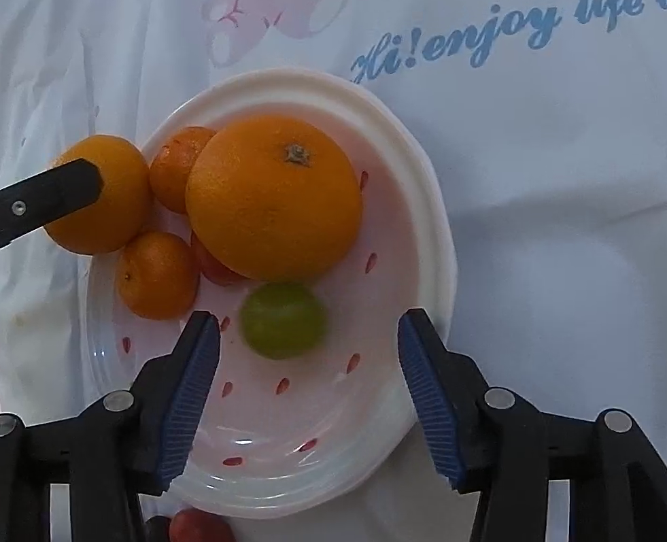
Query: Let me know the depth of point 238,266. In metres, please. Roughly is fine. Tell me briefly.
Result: Point 238,266 appears at a camera distance of 0.15 m.
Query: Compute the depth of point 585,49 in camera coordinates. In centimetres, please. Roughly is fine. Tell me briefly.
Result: From the viewpoint of this photo, point 585,49 is 12 cm away.
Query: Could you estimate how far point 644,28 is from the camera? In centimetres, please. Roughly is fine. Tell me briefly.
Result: From the lens, point 644,28 is about 10 cm away.
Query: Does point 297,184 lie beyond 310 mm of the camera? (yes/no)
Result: No
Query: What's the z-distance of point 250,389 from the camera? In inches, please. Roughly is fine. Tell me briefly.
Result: The distance from the camera to point 250,389 is 7 in.
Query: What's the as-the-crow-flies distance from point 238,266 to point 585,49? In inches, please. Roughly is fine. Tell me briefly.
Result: Between point 238,266 and point 585,49, the distance is 6 in.
